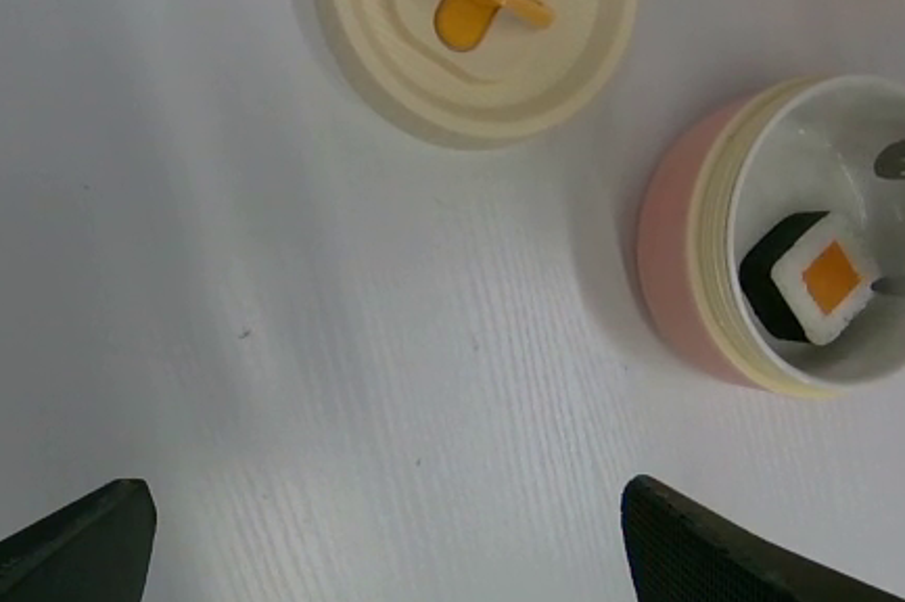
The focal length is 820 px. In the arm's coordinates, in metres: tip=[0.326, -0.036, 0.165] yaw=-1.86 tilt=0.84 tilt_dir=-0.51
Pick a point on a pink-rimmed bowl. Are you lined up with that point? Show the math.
Pink-rimmed bowl: at (678, 247)
Going straight down, the gripper lands at: (285, 426)
Error right in the picture ≈ 0.135 m
Error up in the picture ≈ 0.063 m
Picture right, in the arm's axes = (cos(yaw), sin(yaw)) = (cos(-1.86), sin(-1.86)) = (-0.285, -0.958)
Picture up, in the arm's axes = (-sin(yaw), cos(yaw)) = (0.958, -0.285)
Move = error right × picture right + error up × picture up = 0.135 × (-0.285, -0.958) + 0.063 × (0.958, -0.285) = (0.022, -0.147) m
Target = tip + move = (0.326, -0.036) + (0.022, -0.147) = (0.348, -0.183) m
Length of the move = √(0.022² + (-0.147)²) = 0.149 m
Lined up (within 0.02 m)? 0.149 ≥ 0.02, so no
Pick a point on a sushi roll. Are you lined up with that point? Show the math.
Sushi roll: at (814, 279)
Going straight down, the gripper lands at: (285, 426)
Error right in the picture ≈ 0.194 m
Error up in the picture ≈ 0.053 m
Picture right, in the arm's axes = (cos(yaw), sin(yaw)) = (cos(-1.86), sin(-1.86)) = (-0.285, -0.958)
Picture up, in the arm's axes = (-sin(yaw), cos(yaw)) = (0.958, -0.285)
Move = error right × picture right + error up × picture up = 0.194 × (-0.285, -0.958) + 0.053 × (0.958, -0.285) = (-0.005, -0.201) m
Target = tip + move = (0.326, -0.036) + (-0.005, -0.201) = (0.321, -0.237) m
Length of the move = √((-0.005)² + (-0.201)²) = 0.201 m
Lined up (within 0.02 m)? 0.201 ≥ 0.02, so no
